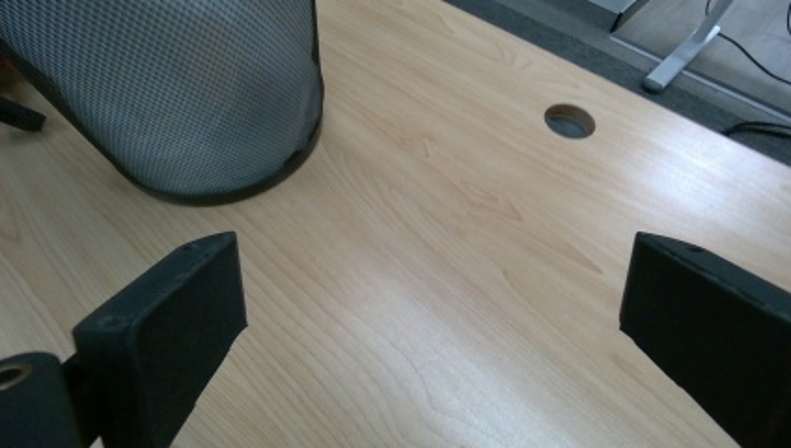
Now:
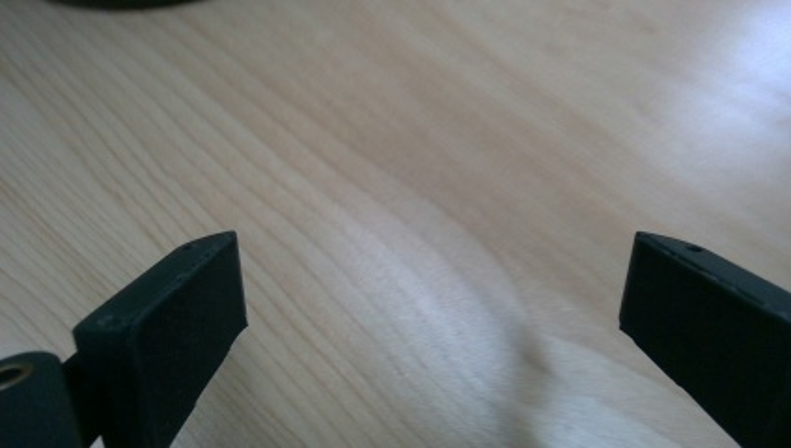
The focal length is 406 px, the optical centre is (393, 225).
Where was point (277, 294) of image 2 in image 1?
[298, 391]
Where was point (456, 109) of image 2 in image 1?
[399, 275]
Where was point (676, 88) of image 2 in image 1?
[528, 258]
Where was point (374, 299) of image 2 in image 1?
[349, 393]
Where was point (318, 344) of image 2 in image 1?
[320, 419]
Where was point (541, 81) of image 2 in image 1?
[450, 254]
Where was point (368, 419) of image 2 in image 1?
out of view
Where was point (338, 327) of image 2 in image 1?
[331, 409]
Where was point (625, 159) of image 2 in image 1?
[493, 307]
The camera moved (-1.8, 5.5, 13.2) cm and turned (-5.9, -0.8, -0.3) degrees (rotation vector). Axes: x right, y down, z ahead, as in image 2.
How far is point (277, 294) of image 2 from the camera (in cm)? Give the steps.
In image 1: (298, 391)
Lens distortion: small
Without the rotation = (298, 391) rotated by (5.9, 0.8, 0.3) degrees = (306, 343)
Shift in y = 343 - 294 = 49 px
Pixels from centre = 343 - 225 = 118 px
Depth = (focal length * move down - pixels from centre * move ahead) / shift = (406 * 5.5 - 118 * 13.2) / 49 = (2233 - 1557.6) / 49 = 675.4 / 49 = 13.8 cm
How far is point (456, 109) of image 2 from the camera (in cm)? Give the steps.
In image 1: (399, 275)
Lens distortion: small
Without the rotation = (399, 275) rotated by (5.9, 0.8, 0.3) degrees = (404, 233)
Shift in y = 233 - 109 = 124 px
Pixels from centre = 233 - 225 = 8 px
Depth = (focal length * move down - pixels from centre * move ahead) / shift = (406 * 5.5 - 8 * 13.2) / 124 = (2233 - 105.6) / 124 = 2127.4 / 124 = 17.2 cm
